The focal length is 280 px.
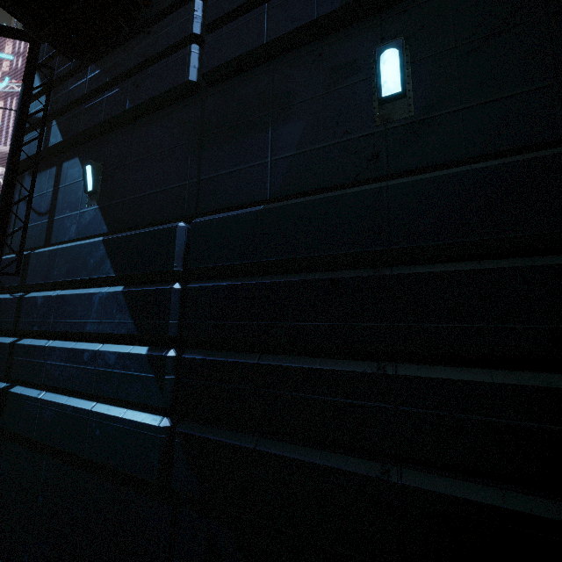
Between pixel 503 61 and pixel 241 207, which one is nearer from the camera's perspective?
pixel 503 61

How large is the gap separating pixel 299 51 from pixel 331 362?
4.24 metres

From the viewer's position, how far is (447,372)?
249cm

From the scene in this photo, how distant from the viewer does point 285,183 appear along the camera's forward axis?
3734mm

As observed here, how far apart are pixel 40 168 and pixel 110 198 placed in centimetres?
324

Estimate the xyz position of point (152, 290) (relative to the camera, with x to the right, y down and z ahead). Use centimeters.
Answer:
(-193, 14, 423)

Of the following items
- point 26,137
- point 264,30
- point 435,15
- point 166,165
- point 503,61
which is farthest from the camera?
point 26,137

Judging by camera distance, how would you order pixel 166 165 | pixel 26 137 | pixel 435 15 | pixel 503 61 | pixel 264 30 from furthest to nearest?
pixel 26 137
pixel 166 165
pixel 264 30
pixel 435 15
pixel 503 61

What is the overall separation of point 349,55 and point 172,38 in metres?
3.43

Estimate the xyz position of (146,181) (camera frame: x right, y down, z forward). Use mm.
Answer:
(-2415, -1786, 5035)

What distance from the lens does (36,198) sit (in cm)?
678

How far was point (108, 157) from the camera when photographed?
224 inches

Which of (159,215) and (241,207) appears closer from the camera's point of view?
(241,207)

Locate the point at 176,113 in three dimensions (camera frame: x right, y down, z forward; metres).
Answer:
(-1.85, -2.95, 4.96)

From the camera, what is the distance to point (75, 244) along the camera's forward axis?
17.5 feet

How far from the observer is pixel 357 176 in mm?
3311

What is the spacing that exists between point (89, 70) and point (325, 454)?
8.57m

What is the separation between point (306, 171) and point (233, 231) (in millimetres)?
1230

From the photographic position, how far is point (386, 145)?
3217 mm

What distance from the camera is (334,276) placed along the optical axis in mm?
3047

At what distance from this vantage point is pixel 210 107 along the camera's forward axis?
4.60 m

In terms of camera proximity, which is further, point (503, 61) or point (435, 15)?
point (435, 15)

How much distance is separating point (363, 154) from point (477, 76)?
50.9 inches
